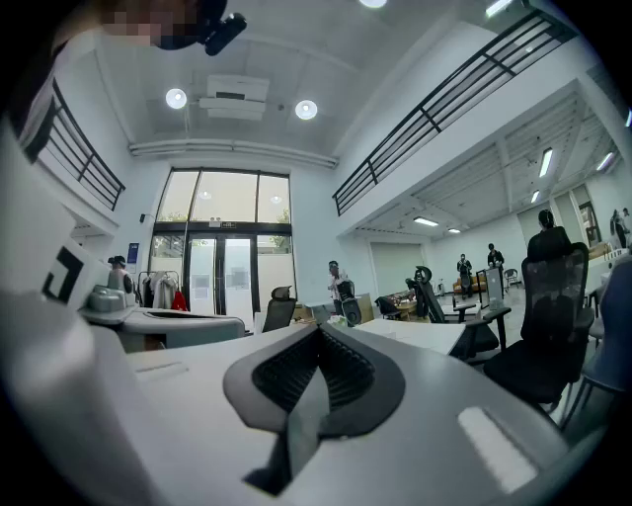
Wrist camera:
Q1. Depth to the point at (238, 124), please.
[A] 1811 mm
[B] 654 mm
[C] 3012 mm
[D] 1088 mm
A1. C

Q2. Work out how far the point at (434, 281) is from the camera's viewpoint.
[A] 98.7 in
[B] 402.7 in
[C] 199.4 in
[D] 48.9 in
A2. C

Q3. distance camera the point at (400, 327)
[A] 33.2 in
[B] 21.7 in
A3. A

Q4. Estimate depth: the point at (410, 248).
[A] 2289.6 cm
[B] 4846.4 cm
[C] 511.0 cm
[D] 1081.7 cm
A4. C

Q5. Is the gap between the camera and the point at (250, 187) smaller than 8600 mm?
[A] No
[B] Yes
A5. B

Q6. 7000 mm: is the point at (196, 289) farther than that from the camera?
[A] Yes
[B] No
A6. B

